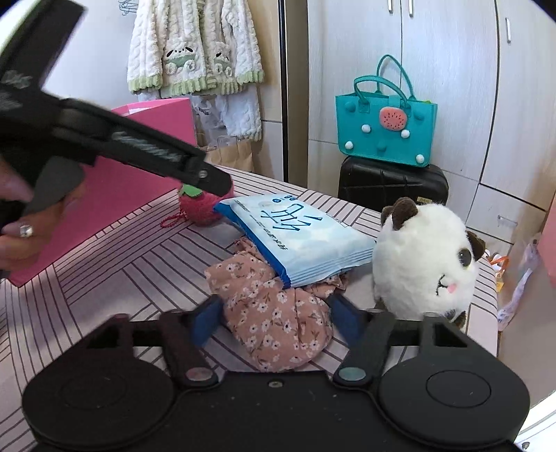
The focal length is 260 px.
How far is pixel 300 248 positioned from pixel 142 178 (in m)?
0.21

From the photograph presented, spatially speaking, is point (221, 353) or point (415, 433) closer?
point (415, 433)

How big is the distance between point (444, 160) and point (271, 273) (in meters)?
0.86

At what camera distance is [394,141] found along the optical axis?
2.096 feet

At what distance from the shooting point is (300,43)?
897 millimetres

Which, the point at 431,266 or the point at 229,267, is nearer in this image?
the point at 431,266

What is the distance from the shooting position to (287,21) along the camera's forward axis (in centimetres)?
80.7

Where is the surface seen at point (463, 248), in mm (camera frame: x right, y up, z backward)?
(92, -3, -103)

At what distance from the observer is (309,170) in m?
1.03

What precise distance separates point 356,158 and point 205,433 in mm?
792

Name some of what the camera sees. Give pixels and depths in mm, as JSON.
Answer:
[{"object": "white panda plush", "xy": [424, 264], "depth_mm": 108}, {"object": "bundled pink floral cloth", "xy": [278, 327], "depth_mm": 122}, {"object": "strawberry plush", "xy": [198, 209], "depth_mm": 218}, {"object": "blue-and-white tissue pack", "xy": [299, 236], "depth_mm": 168}]

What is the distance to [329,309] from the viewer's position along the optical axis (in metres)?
0.14

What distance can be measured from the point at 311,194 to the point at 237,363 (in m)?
0.20

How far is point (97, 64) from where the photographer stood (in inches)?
34.40

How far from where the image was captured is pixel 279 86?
39.14 inches

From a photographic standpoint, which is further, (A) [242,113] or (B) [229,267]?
(A) [242,113]

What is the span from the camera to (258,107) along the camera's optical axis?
1.09 meters

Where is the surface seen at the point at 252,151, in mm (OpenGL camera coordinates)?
(-110, 435, -1212)
